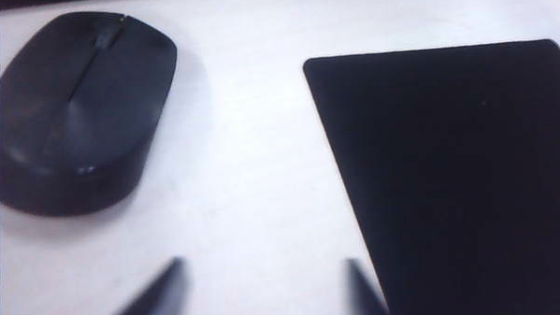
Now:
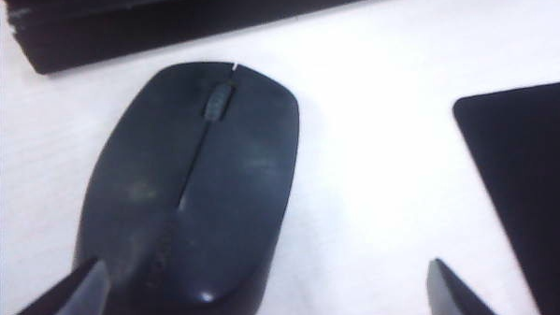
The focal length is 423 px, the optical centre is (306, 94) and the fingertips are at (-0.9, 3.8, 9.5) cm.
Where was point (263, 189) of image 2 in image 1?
[140, 100]
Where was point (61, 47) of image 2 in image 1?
out of view
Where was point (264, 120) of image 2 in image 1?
[145, 53]
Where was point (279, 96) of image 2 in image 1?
[159, 40]
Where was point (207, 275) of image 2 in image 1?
[91, 150]
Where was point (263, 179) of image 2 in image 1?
[141, 93]
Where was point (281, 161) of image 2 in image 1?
[158, 83]
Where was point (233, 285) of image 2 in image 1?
[113, 158]
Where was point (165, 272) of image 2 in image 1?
[58, 145]
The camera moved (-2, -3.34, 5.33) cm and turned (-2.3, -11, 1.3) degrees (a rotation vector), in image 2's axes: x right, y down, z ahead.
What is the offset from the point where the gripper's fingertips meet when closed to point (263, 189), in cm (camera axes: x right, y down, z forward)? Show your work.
In image 1: (140, 100)
Lens distortion: small
With the camera's turn undone = (140, 100) rotated by (2.3, 11, -1.3) degrees = (228, 86)
Disparity in y = 86 − 189 = -103 px
Pixels from centre = 86 − 94 = -8 px
Depth = (focal length × move down − pixels from centre × move ahead) / disparity = (423 × (-3.34) − (-8) × 5.33) / (-103) = (-1412.82 − (-42.64)) / (-103) = -1370.18 / (-103) = 13.3 cm
Right of the camera = (x − centre x) × depth / focal length = (263 − 306) × 13.3 / 423 = -1.4 cm
Down from the camera = (y − centre y) × depth / focal length = (189 − 94) × 13.3 / 423 = 3.0 cm
From the fingertips = (right, down, depth) − fingertips = (-1.4, 3.0, 13.3) − (-0.9, 3.8, 9.5) = (-0.5, -0.8, 3.8) cm
Between the fingers? no
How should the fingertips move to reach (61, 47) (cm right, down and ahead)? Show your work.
In image 1: out of view, so can't triangulate
Depth ≈ 15.6 cm
Right of the camera = (x − centre x) × depth / focal length = (61 − 306) × 15.6 / 423 = -9.0 cm
Down from the camera = (y − centre y) × depth / focal length = (47 − 94) × 15.6 / 423 = -1.7 cm
From the fingertips = (right, down, depth) − fingertips = (-9.0, -1.7, 15.6) − (-0.9, 3.8, 9.5) = (-8.1, -5.5, 6.1) cm
Between the fingers? no
